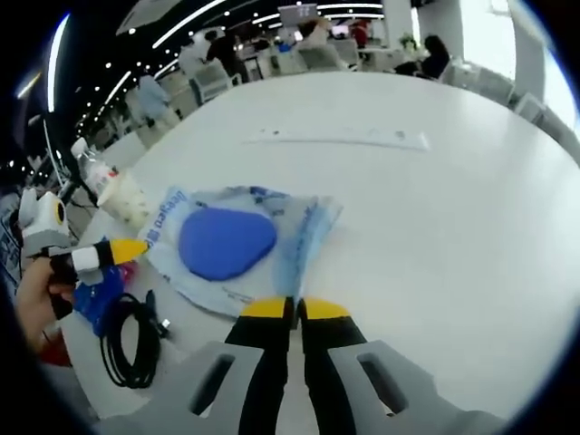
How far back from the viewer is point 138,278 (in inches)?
6.47

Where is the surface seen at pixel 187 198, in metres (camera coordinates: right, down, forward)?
(-0.134, -0.020, 0.216)

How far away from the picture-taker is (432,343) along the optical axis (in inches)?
3.22

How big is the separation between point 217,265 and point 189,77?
11.934 feet

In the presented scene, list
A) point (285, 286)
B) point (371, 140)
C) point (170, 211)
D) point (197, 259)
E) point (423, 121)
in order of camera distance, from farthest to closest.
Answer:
point (423, 121) → point (371, 140) → point (170, 211) → point (197, 259) → point (285, 286)

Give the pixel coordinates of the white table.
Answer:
(472, 226)

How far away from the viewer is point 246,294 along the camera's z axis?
13.0 cm

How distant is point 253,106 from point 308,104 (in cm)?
16.5

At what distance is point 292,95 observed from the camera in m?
0.444

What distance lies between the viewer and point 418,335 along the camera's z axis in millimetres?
89

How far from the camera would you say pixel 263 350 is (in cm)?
6.0

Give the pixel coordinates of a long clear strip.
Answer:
[339,137]

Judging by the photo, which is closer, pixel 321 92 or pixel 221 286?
pixel 221 286

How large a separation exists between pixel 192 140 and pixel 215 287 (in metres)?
0.384

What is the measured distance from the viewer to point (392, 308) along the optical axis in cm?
10.8

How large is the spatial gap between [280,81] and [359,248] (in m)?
0.748

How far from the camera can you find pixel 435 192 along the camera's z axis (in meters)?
0.160

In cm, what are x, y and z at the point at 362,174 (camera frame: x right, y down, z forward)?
(7.5, -4.2, 19.6)

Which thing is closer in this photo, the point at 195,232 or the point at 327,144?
the point at 195,232

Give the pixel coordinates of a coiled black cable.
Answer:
(134,341)
